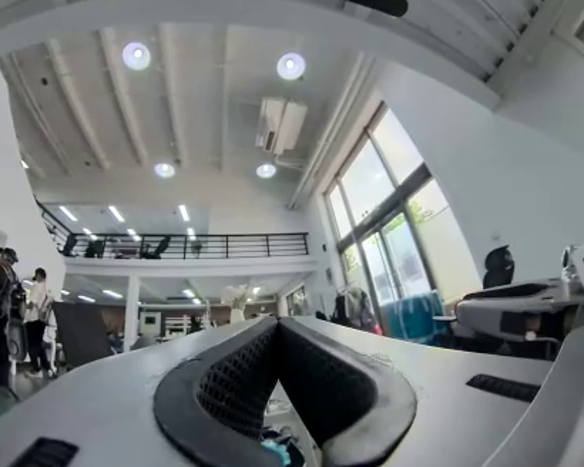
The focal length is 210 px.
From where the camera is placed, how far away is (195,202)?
5.833m

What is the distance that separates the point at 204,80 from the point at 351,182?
13.716ft

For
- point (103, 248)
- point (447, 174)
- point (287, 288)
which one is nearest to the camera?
point (447, 174)

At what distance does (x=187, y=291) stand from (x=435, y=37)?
724.9cm

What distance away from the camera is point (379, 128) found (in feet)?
12.911

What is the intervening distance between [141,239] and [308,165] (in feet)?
16.923

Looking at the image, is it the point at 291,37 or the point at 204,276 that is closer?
the point at 291,37

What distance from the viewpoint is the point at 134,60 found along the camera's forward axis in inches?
94.78

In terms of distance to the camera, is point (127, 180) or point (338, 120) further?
point (127, 180)

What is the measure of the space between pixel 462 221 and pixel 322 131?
3.579m

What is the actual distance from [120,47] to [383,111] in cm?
555.9

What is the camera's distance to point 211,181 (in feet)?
20.324

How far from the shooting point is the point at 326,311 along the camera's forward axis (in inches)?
221.09

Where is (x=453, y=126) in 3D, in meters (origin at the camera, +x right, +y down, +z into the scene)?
(2.076, -1.299, 2.211)

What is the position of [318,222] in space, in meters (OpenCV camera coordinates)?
(0.752, -0.298, 6.110)

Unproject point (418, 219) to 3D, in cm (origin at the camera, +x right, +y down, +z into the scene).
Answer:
(209.3, -19.4, 335.2)

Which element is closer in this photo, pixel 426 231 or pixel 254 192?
pixel 426 231

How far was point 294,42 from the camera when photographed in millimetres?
3307

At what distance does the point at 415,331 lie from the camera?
1984mm

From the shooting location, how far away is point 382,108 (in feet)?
12.107

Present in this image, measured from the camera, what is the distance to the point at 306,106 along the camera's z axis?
169.84 inches

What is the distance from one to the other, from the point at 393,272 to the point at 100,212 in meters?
7.810

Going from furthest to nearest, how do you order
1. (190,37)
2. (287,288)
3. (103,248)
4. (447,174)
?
1. (287,288)
2. (103,248)
3. (190,37)
4. (447,174)
